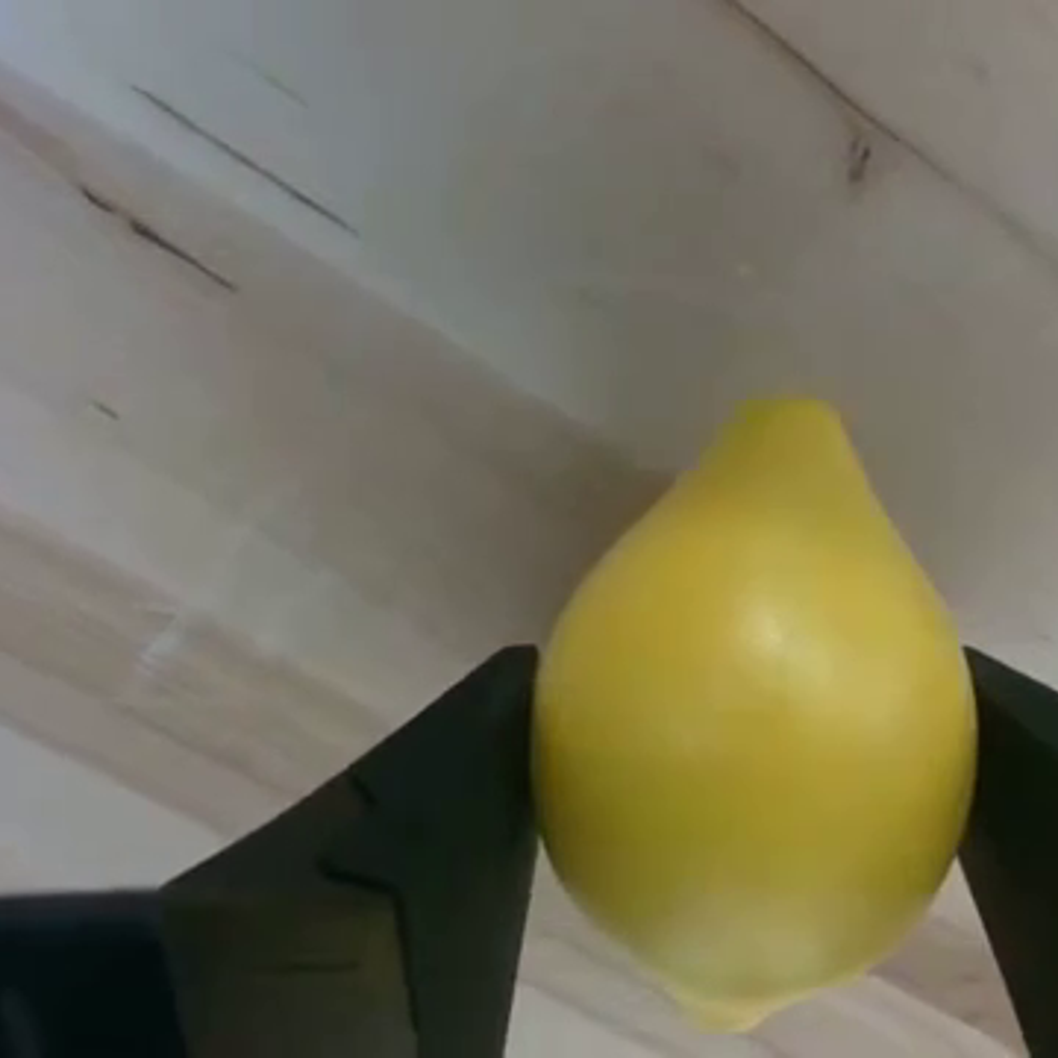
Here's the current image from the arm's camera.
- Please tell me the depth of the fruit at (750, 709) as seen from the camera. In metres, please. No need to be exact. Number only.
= 0.08
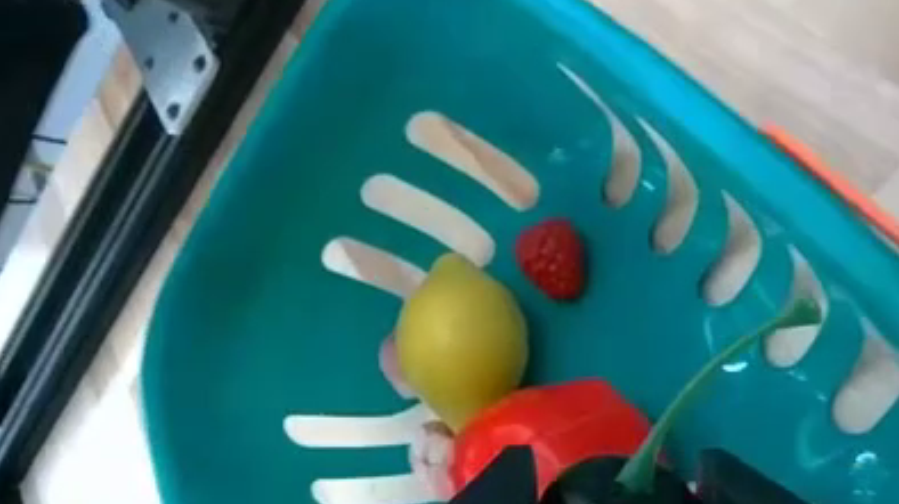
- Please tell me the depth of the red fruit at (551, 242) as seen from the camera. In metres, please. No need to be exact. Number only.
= 0.24
